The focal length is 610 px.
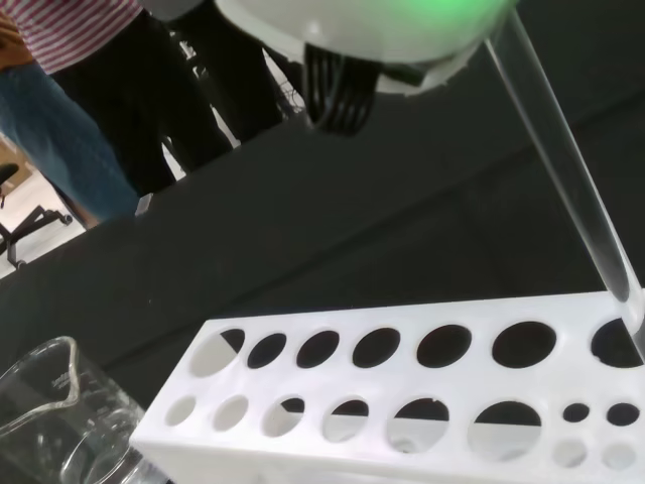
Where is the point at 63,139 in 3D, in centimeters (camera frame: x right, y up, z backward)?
(-97.3, 38.5, -231.2)

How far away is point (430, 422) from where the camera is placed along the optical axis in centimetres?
31.0

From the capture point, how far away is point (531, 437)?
273mm

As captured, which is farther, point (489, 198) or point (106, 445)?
point (489, 198)

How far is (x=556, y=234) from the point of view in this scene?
37.0 cm

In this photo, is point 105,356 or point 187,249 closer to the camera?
point 105,356

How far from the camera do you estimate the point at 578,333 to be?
20.2 cm

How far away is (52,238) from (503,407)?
11.671 feet

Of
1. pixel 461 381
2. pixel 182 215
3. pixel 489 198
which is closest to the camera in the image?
pixel 461 381

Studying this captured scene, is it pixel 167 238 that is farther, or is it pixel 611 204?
pixel 167 238

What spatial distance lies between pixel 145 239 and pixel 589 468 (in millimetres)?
604

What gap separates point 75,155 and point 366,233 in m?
2.177

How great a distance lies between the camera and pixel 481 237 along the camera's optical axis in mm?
402

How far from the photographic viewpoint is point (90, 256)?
749 mm

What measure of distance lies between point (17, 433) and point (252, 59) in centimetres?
134.9

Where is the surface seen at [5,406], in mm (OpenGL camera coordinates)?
(-189, -97, -366)

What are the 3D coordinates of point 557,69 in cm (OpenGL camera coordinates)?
(19.5, 14.7, -52.3)

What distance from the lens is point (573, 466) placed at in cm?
17.2

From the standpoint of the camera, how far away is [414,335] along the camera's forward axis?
0.237 metres

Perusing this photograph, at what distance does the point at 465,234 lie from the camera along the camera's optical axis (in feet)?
1.357

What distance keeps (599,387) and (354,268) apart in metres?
0.272

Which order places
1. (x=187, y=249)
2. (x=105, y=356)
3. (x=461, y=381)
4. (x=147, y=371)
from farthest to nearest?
(x=187, y=249)
(x=105, y=356)
(x=147, y=371)
(x=461, y=381)

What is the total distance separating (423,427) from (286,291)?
0.186m
